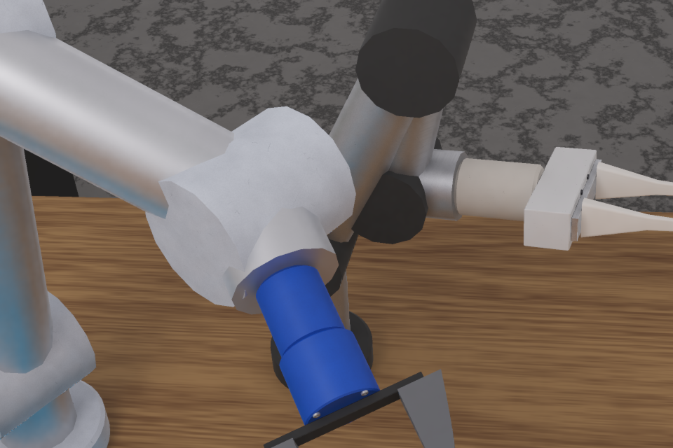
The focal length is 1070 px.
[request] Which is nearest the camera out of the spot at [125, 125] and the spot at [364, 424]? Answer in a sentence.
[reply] For the spot at [125, 125] versus the spot at [364, 424], closer to the camera is the spot at [125, 125].
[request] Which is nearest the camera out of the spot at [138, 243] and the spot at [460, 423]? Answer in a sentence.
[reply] For the spot at [138, 243] versus the spot at [460, 423], closer to the camera is the spot at [460, 423].
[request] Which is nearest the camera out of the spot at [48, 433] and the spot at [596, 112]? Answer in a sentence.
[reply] For the spot at [48, 433] versus the spot at [596, 112], closer to the camera is the spot at [48, 433].
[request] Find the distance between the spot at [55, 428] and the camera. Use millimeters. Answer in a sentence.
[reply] The distance between the lens and the spot at [55, 428] is 1081 mm.
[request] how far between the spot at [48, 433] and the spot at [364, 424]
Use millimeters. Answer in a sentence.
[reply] The estimated distance from the spot at [364, 424] to the spot at [48, 433] is 325 mm.
